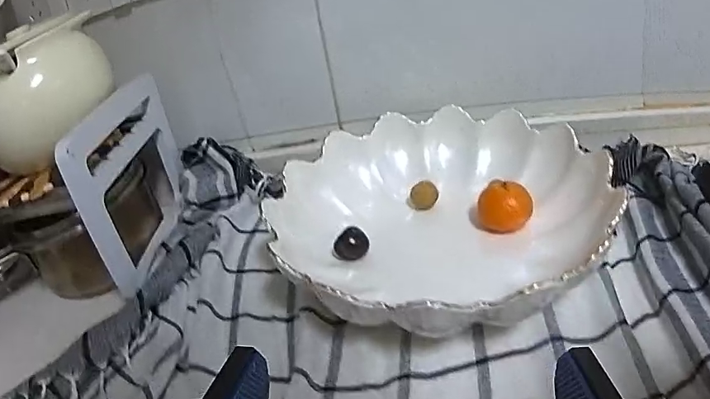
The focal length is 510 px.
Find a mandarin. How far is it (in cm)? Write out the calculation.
Location: (504, 205)
Edges: (475, 206), (532, 206)
Size in the image = 532 − 475 = 57 px
Actual size ≈ 4.8 cm
Distance from the camera = focal length × actual size ÷ size in the image = 510 × 4.8 ÷ 57 = 42.9 cm
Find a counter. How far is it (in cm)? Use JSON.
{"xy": [5, 348], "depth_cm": 38.3}
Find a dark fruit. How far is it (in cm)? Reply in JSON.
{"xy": [349, 244], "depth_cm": 41.3}
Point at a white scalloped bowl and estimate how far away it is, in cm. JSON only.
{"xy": [550, 166], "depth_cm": 46.0}
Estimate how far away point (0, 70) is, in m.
0.318
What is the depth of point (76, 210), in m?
0.346
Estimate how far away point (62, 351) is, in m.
0.376
